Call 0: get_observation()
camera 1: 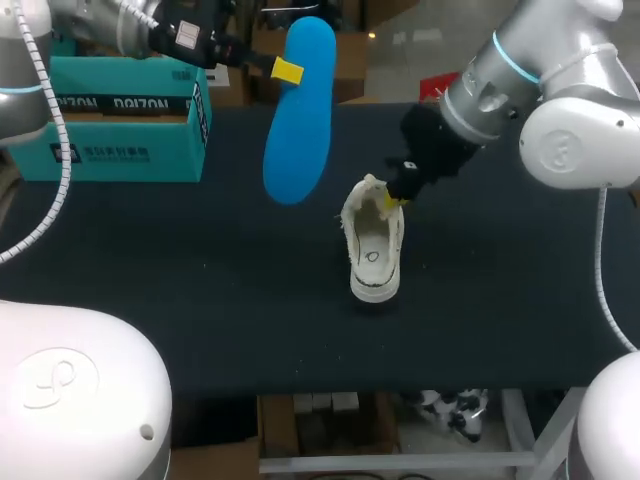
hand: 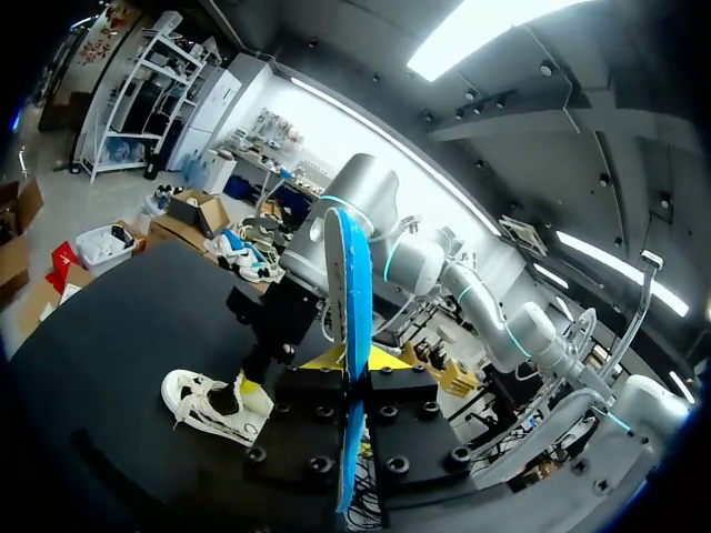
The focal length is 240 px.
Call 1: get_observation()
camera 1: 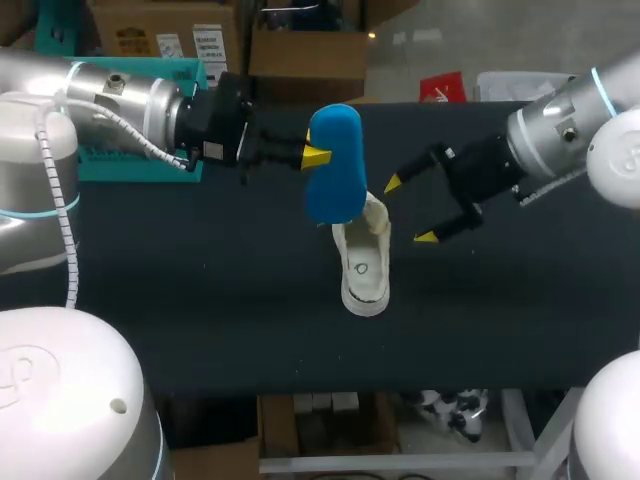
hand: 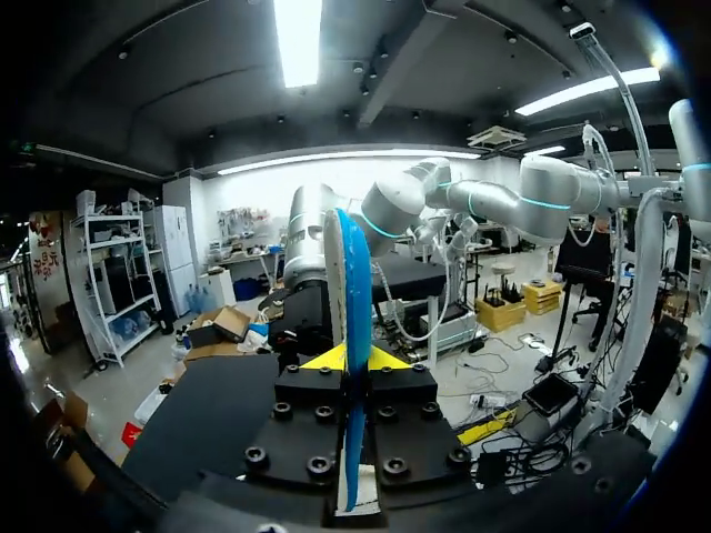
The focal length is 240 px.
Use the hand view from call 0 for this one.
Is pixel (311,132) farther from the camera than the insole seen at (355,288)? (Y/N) Y
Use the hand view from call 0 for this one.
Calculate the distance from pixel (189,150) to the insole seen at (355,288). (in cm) 445 centimetres
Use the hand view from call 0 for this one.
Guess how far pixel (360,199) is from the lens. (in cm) 33 centimetres
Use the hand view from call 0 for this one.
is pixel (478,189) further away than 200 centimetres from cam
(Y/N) Y
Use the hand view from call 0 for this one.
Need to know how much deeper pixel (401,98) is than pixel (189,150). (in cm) 85 centimetres
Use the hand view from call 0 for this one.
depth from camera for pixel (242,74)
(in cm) 305 centimetres
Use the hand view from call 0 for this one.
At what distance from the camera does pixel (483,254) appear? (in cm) 545 centimetres
